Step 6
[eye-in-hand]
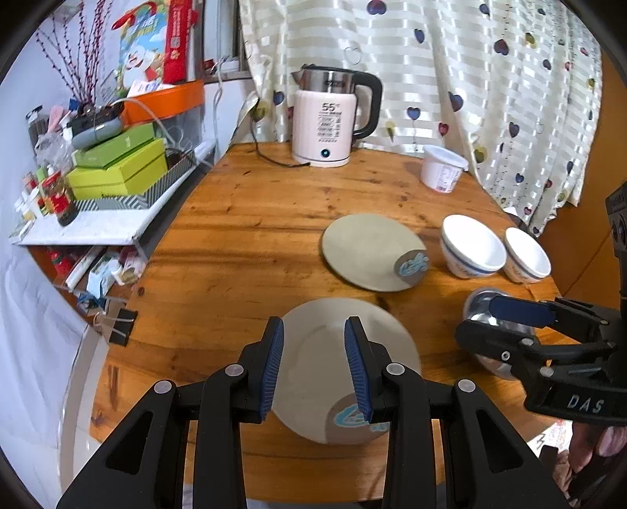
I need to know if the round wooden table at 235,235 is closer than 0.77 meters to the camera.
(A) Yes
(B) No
A
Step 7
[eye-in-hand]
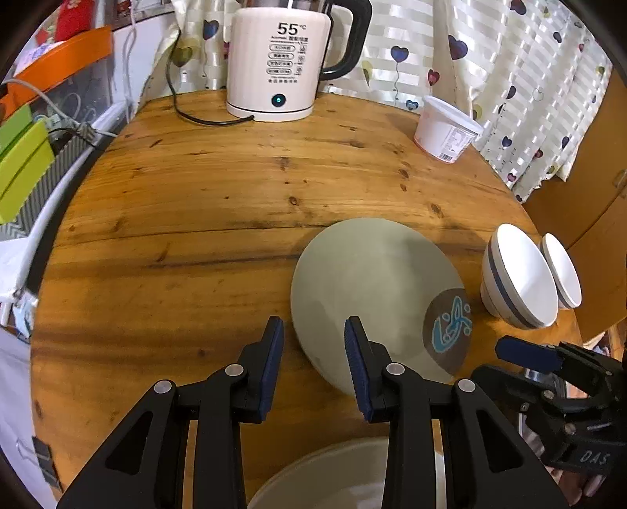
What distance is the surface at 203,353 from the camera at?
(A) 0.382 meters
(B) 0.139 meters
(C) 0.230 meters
B
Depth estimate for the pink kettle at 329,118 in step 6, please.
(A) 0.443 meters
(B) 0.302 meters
A
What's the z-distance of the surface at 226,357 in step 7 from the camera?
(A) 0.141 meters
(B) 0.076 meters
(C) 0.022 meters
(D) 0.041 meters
A
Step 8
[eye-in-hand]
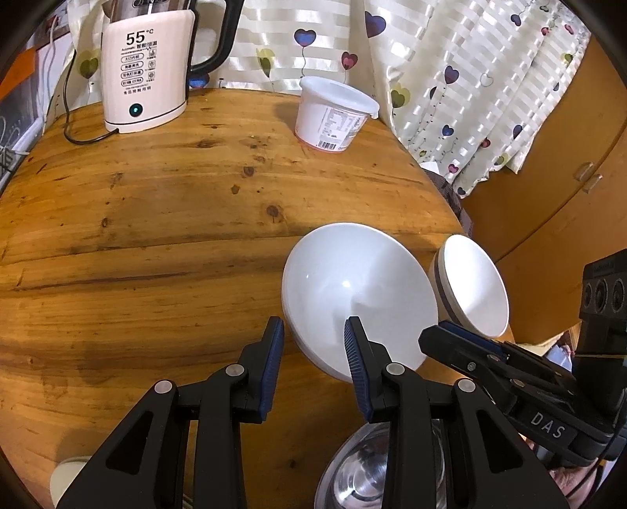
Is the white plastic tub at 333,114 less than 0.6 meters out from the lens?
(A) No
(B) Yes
B
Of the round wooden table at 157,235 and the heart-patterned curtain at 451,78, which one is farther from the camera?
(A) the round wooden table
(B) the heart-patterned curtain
B
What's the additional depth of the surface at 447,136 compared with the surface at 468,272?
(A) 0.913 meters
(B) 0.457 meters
B
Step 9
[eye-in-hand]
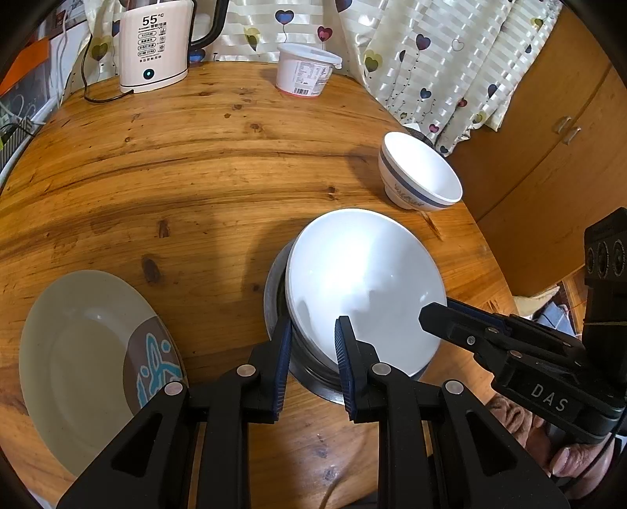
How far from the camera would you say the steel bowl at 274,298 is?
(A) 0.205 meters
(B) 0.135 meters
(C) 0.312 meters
B
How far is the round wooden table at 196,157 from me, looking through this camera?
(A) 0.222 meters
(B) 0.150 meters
A
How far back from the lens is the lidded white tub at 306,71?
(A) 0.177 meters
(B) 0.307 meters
B
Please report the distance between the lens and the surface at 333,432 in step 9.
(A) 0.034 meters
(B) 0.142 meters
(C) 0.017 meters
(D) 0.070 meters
B
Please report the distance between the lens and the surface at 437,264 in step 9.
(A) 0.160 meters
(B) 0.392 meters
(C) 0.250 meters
C
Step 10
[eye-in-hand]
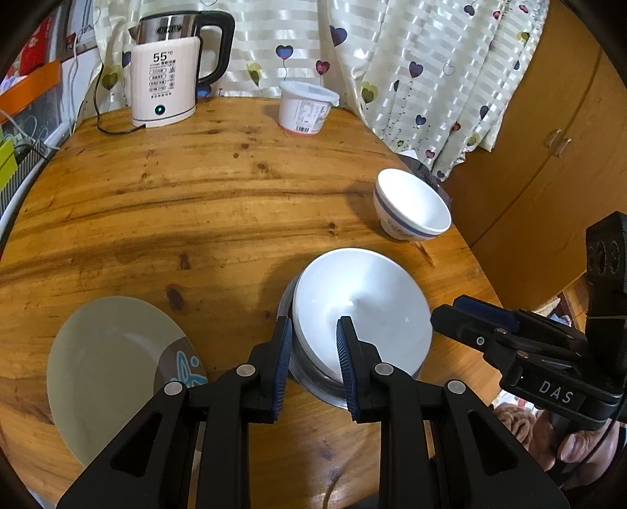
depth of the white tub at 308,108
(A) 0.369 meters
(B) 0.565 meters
A
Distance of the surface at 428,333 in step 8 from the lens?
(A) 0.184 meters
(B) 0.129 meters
B
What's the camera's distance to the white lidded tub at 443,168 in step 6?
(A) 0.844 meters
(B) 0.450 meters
B
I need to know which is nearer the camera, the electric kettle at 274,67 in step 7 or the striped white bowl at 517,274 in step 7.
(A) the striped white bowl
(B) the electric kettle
A
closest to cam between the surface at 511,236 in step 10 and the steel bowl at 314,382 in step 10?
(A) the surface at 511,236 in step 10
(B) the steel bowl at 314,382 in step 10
B
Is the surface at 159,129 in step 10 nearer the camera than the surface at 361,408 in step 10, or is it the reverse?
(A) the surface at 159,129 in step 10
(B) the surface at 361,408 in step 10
B
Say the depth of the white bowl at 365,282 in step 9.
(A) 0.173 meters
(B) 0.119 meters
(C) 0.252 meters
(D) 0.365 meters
A
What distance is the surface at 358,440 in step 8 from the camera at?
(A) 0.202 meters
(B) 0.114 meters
B
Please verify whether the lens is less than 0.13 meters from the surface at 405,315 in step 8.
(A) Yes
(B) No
B
